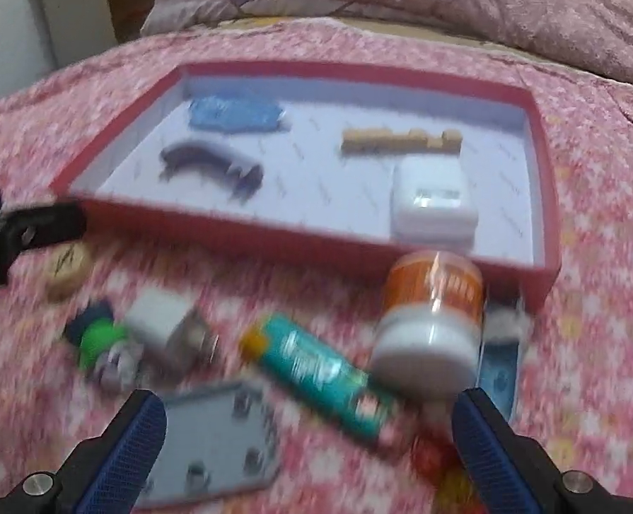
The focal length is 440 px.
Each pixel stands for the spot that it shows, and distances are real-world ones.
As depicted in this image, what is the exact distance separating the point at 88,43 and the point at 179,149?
1463mm

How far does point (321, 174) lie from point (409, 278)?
11.7cm

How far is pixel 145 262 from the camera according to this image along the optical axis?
0.225 metres

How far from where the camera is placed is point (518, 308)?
0.546 feet

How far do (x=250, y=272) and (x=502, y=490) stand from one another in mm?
162

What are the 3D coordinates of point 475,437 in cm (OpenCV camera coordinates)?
(3.9, 4.3, 9.4)

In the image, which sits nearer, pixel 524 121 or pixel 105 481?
pixel 105 481

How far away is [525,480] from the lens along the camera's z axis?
0.233ft

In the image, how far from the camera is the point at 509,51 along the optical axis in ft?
1.892

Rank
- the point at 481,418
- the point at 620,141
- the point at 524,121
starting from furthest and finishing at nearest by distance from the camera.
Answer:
the point at 620,141 > the point at 524,121 > the point at 481,418

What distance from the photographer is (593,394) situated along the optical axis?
15.2 centimetres

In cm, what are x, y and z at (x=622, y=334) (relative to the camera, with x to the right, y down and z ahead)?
(14.5, 3.5, 16.7)

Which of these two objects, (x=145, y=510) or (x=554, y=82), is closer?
(x=145, y=510)

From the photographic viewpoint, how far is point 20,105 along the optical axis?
1.407ft

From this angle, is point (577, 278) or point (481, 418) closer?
point (481, 418)

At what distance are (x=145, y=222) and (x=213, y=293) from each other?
56 millimetres

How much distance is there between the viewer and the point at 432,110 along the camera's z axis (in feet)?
0.986

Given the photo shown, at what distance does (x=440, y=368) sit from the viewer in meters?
0.145

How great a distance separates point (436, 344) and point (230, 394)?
0.280 ft

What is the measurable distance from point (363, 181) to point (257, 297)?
9.7cm

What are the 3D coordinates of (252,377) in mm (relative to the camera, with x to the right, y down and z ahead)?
(-27, 51, 177)

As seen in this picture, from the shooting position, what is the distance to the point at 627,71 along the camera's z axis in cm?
47.4

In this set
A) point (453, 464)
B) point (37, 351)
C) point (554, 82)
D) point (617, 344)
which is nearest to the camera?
point (453, 464)
